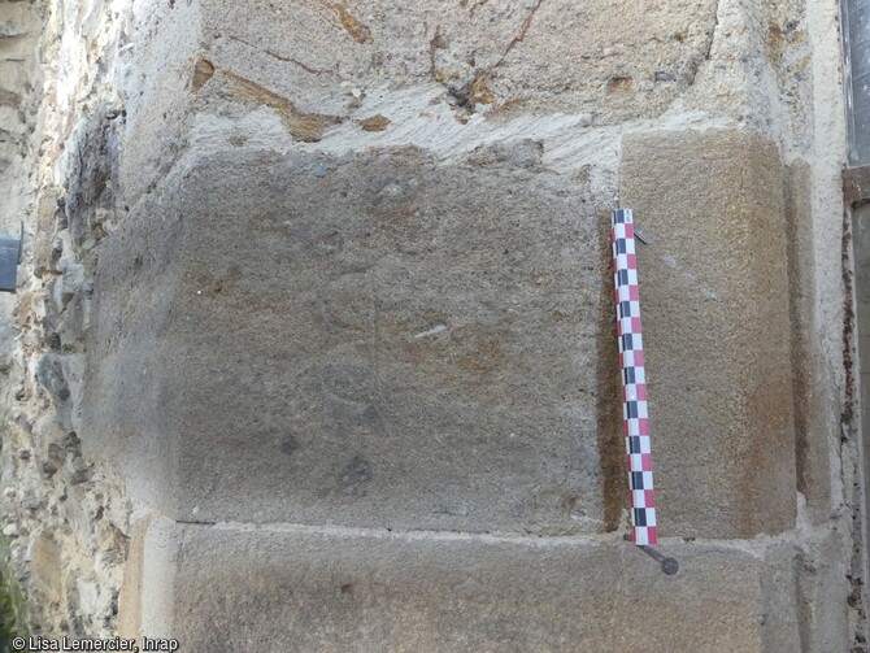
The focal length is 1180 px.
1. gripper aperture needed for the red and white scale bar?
1.4 cm.
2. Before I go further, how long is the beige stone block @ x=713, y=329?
24.1 cm.
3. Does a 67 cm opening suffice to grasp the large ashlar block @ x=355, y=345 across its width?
Yes.
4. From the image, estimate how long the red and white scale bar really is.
19.9 cm.
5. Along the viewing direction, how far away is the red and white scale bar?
70.1 cm.
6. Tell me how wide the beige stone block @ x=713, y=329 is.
8.4 cm.
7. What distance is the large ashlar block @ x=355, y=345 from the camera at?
72.4 cm.
